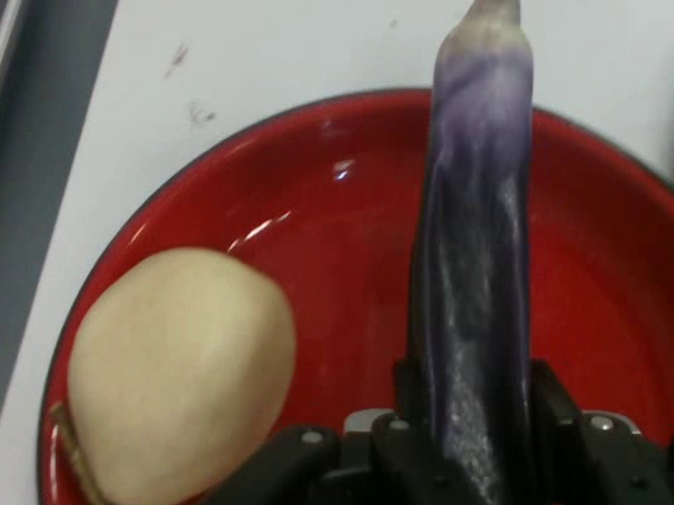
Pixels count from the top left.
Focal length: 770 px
The distance separating the long purple eggplant at column 476, row 226 and the surface at column 144, row 23 is roughly 265 millimeters.
From where the picture was taken, the long purple eggplant at column 476, row 226 is about 171 millimeters away.
The z-distance from the camera to the red plate at column 609, row 288 is 280 millimeters.
The estimated distance from the surface at column 354, row 198 to the red plate at column 609, row 288 is 105 millimeters.
In camera coordinates, the surface at column 354, row 198 has a depth of 315 millimeters.
The distance between the lens and the surface at column 570, row 208 is 285 millimeters.
In the depth comparison of the surface at column 164, row 465 and the surface at column 279, row 149, the closer one is the surface at column 164, row 465.
Relative to the camera, the surface at column 300, row 196 sits at a depth of 317 millimeters.
